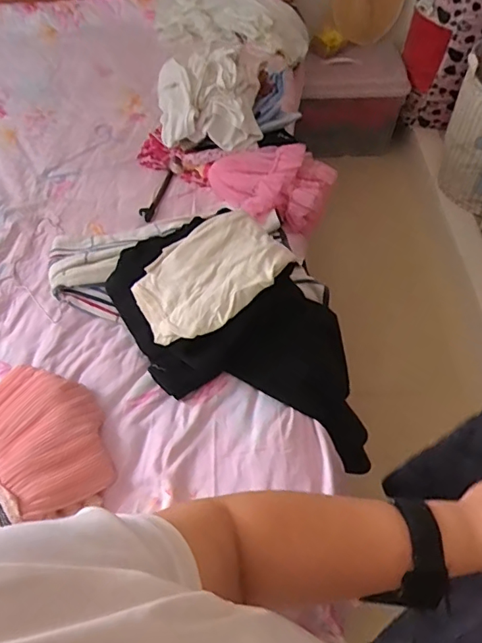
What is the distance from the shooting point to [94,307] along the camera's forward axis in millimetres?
1088

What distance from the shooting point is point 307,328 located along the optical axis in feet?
3.537

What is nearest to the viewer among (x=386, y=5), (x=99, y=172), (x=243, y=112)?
(x=243, y=112)

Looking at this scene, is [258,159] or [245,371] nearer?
[245,371]

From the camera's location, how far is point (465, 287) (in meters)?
1.547

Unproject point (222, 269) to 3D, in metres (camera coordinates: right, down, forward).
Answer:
(-0.035, -0.102, 0.955)

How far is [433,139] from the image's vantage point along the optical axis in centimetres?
209.7

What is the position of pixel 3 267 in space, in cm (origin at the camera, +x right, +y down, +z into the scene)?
(-56.5, -12.8, 116.7)

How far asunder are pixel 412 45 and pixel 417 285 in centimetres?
96.9

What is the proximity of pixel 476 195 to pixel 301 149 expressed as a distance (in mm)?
855

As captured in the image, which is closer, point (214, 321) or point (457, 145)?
point (214, 321)

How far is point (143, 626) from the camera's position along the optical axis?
7.44 inches

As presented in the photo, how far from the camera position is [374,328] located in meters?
1.641

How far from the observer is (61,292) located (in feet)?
3.549

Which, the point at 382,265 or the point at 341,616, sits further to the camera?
the point at 382,265

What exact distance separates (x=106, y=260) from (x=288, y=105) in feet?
3.276

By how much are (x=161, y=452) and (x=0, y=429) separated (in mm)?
284

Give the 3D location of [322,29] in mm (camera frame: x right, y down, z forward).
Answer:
(324, -1163, 1954)

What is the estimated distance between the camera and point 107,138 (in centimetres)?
145.9

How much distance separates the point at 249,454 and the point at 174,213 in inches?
26.08

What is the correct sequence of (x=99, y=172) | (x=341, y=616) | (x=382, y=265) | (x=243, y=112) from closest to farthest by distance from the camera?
(x=341, y=616) → (x=243, y=112) → (x=99, y=172) → (x=382, y=265)

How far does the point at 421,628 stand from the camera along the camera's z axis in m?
0.683

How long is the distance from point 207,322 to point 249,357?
0.451 feet
